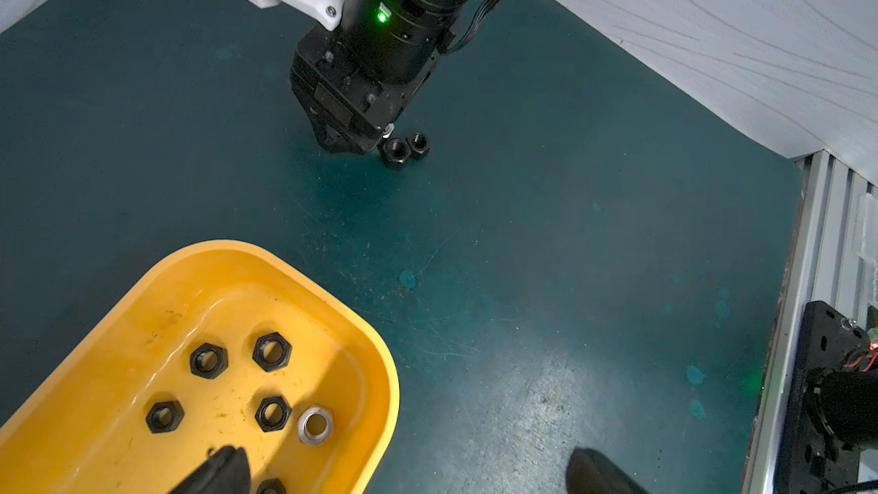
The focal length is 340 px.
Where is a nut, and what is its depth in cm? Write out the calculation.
Pixel: (208, 357)
Endpoints: (190, 355), (227, 367)
Apparent span = sqrt((227 - 190)^2 + (367 - 355)^2) = 39 px
True span: about 2.5 cm
Depth = focal length * true span / apparent span = 340 * 2.5 / 39 = 21.8 cm
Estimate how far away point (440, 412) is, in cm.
26.4
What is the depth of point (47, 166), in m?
0.254
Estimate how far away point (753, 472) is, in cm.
30.2
